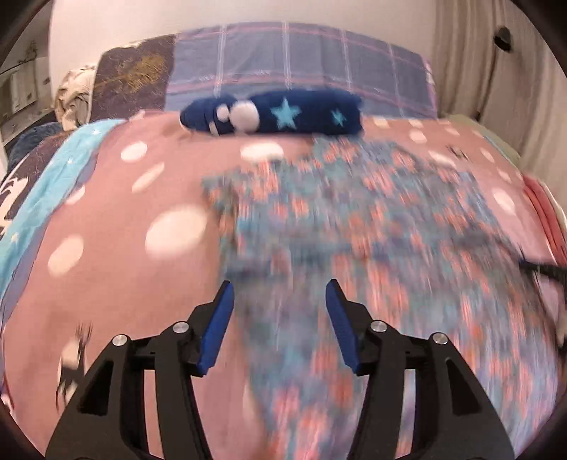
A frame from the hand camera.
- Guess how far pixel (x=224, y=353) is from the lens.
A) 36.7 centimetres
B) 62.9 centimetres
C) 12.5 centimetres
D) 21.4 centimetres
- C) 12.5 centimetres
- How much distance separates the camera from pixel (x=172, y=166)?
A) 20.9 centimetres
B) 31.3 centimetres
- B) 31.3 centimetres
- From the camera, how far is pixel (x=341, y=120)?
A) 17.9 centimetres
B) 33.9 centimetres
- B) 33.9 centimetres
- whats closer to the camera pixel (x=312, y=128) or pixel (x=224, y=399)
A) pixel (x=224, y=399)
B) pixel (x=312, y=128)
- A) pixel (x=224, y=399)
